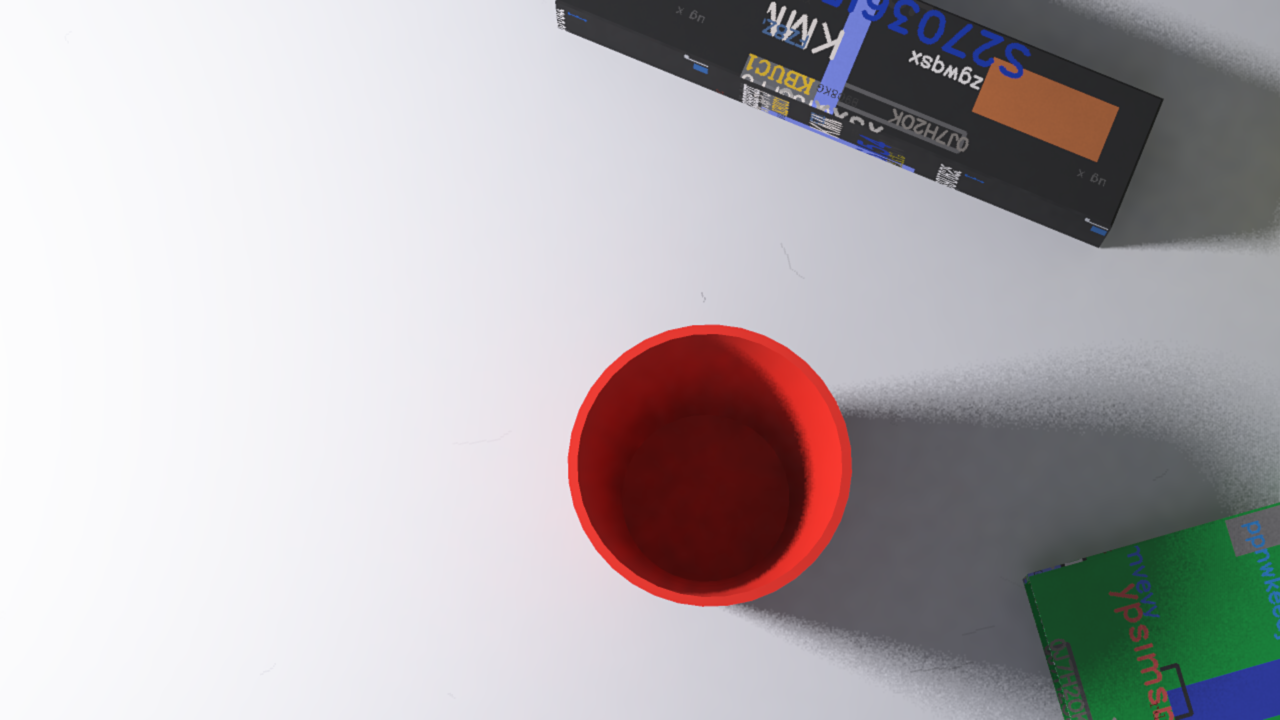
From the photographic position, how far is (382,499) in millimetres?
1412

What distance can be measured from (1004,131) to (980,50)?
0.03m

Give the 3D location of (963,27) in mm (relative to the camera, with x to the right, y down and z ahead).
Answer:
(105, -108, 1392)

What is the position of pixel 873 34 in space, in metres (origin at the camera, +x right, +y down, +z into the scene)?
(0.076, -0.106, 1.392)

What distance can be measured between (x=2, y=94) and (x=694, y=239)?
0.24m

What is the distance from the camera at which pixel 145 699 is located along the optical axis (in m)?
1.40

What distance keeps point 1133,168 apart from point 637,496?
19.4 cm

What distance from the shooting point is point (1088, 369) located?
141.8cm

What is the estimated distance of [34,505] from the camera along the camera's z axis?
4.634ft

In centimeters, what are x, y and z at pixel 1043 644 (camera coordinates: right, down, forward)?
(13.2, 9.3, 140.4)

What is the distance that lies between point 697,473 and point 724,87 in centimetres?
12.8

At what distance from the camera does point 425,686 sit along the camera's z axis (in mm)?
1404

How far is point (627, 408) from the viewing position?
1362 millimetres

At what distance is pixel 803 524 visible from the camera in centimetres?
136.5

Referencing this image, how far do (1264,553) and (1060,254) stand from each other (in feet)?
0.40

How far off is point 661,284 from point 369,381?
0.10 meters

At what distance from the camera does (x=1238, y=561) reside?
1.39 metres

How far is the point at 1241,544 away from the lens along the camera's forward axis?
1.39 meters
